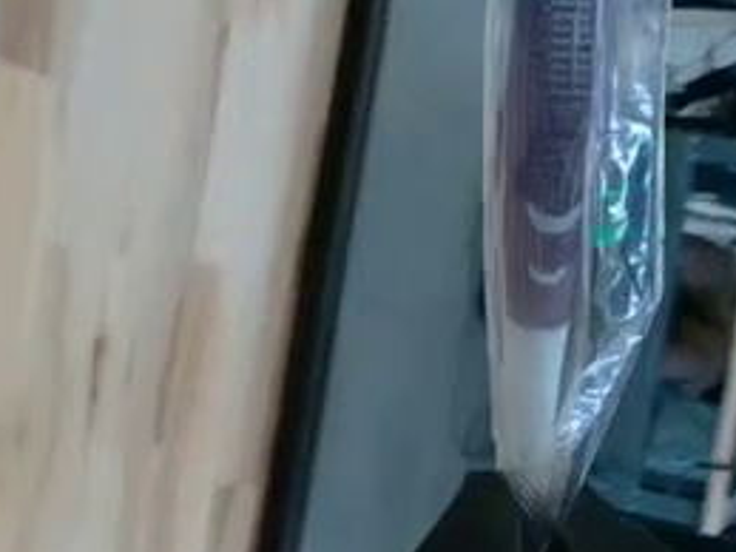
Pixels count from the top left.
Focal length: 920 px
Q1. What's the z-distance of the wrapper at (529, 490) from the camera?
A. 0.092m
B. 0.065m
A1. A. 0.092m

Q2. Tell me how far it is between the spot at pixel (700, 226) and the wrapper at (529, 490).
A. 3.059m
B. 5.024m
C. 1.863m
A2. A. 3.059m

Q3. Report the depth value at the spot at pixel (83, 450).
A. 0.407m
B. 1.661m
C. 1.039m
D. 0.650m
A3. A. 0.407m

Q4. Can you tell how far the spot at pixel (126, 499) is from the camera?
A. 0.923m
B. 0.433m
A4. B. 0.433m

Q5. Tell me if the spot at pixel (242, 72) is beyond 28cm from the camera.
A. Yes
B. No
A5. A. Yes

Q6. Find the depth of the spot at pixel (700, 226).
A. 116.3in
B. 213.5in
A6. A. 116.3in

